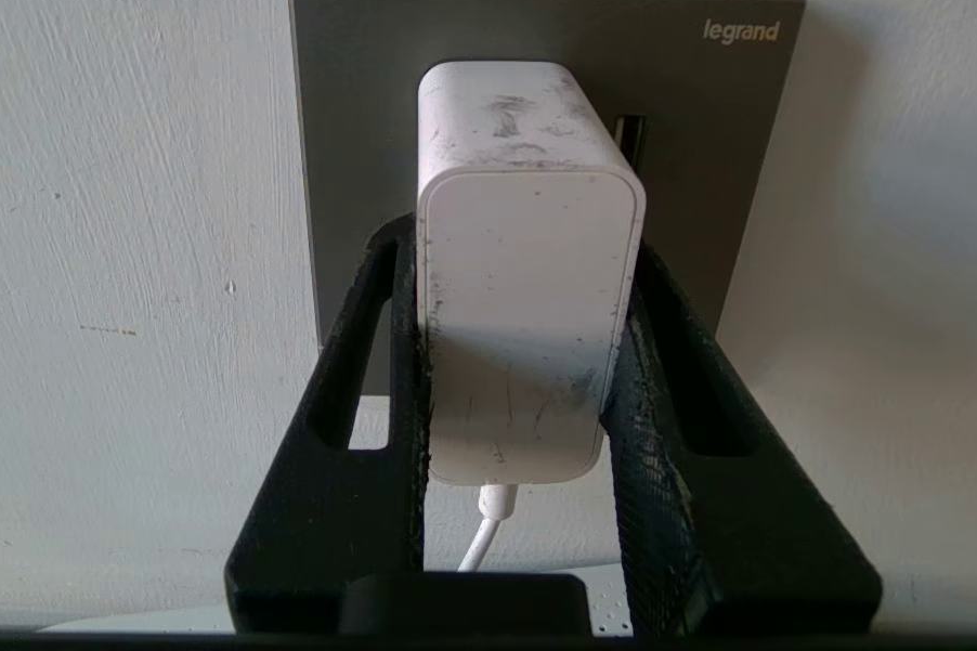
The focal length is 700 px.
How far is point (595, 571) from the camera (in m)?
0.209
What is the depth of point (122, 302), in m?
0.159
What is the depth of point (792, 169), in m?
0.147
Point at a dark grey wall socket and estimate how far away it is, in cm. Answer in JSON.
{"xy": [675, 56], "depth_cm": 12.8}
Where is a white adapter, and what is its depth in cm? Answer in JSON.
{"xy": [530, 192], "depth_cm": 9.1}
